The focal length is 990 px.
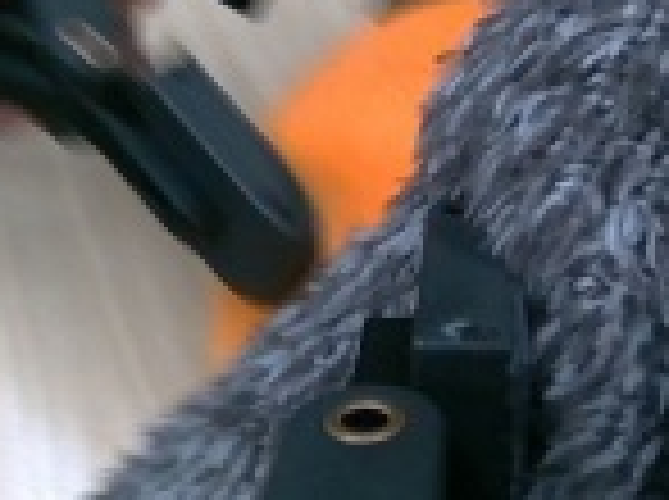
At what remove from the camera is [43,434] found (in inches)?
10.31

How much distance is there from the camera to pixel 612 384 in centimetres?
7.8

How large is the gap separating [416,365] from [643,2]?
40 millimetres

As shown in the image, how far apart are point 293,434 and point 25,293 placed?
0.23 meters

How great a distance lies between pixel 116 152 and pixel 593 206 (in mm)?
91

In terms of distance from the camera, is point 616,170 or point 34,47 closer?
point 616,170

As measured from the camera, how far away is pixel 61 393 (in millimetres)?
269

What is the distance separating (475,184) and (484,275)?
1.1 cm

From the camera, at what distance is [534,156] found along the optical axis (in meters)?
0.09

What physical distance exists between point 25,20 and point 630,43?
104 millimetres

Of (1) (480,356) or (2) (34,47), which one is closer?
(1) (480,356)

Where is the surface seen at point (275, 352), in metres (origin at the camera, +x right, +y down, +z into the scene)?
(-0.005, 0.009, 0.095)

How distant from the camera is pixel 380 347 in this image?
85 millimetres

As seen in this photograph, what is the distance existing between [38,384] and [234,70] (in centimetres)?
12.6

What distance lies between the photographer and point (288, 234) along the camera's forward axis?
0.14m

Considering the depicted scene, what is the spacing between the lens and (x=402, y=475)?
64 mm

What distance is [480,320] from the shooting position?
7.6cm

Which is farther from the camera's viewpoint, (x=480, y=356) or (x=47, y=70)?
(x=47, y=70)

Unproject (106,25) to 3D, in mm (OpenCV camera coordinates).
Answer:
(-33, -34, 153)

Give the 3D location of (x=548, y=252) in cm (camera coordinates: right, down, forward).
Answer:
(1.8, 0.0, 8.3)

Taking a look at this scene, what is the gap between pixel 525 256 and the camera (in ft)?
0.28
